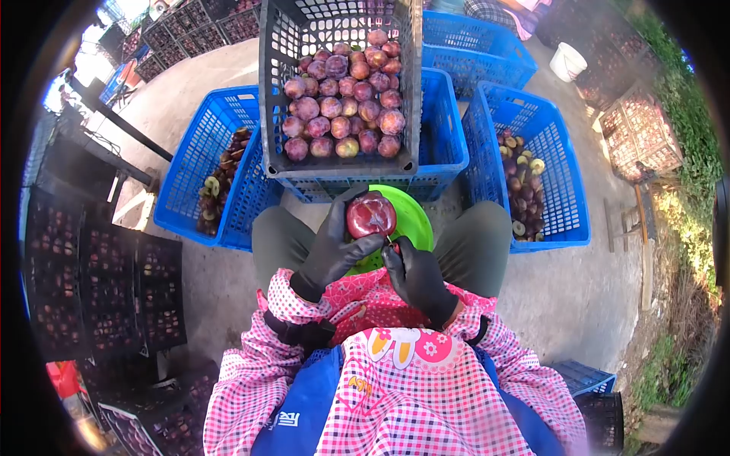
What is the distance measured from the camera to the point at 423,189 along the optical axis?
721 millimetres

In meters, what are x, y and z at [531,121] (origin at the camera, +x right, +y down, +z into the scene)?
(0.631, -0.457, 0.710)

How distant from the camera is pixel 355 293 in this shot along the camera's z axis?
441mm

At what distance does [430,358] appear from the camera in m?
0.262

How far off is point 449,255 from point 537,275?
62.8 cm

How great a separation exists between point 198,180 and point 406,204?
79.9 cm

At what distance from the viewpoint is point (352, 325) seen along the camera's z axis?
38.7 centimetres

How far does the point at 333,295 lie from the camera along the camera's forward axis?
43.2 cm

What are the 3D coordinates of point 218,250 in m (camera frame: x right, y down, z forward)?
(-0.644, 0.067, 0.794)

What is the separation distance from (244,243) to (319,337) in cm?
47.1

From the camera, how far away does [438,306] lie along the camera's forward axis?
311mm

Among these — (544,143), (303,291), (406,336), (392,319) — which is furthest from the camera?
(544,143)

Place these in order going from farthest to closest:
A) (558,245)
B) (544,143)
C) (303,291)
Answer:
(544,143)
(558,245)
(303,291)

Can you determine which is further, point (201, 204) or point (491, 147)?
point (201, 204)

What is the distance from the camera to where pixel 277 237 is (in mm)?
459

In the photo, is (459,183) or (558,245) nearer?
(558,245)

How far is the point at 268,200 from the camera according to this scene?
76.4cm

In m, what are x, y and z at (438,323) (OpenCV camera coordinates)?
(0.094, 0.134, 0.325)

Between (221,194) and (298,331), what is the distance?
0.696 metres

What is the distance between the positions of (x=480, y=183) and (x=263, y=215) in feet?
2.050

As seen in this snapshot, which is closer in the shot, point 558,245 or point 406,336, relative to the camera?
point 406,336

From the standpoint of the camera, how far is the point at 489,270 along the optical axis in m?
0.421

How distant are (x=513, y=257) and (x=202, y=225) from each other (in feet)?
4.095
